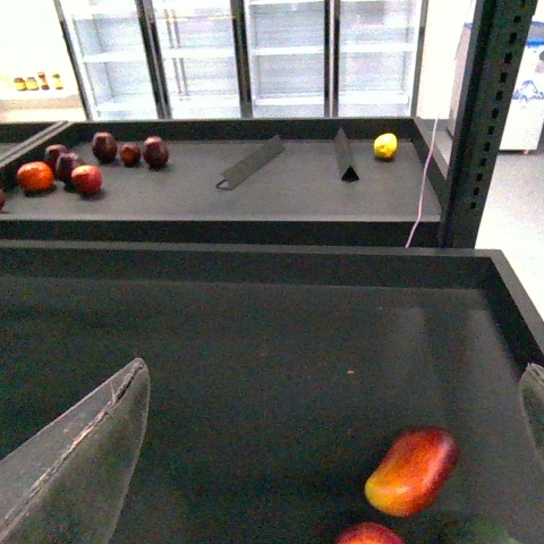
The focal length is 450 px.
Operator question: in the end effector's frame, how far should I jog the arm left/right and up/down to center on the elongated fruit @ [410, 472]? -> Right by 10.7 cm, then down by 33.1 cm
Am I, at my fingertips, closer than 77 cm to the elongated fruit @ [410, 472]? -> Yes
